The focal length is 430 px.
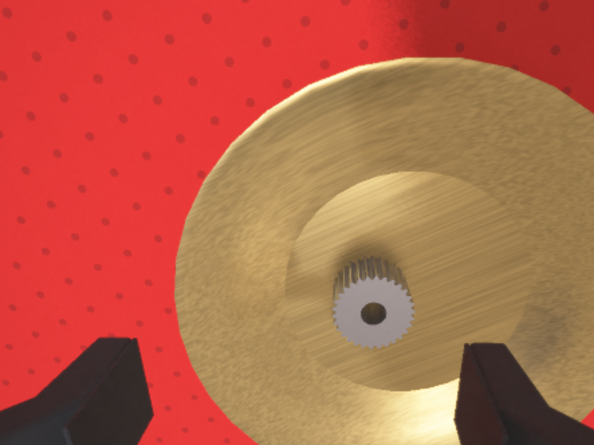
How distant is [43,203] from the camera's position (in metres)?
0.199

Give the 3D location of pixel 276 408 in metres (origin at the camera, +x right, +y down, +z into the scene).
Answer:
(-0.009, 0.090, 0.203)

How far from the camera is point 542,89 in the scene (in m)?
0.140

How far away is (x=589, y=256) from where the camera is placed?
16.8 centimetres

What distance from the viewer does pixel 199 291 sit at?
182 mm

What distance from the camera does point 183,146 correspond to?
185mm

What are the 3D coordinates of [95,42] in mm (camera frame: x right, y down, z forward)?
(-76, -68, 175)

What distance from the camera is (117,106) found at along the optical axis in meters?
0.182

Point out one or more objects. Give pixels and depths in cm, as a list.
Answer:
- gear (366, 288): 16.9 cm
- plate (467, 237): 18.0 cm

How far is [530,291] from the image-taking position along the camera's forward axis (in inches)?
7.28

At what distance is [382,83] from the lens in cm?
14.8
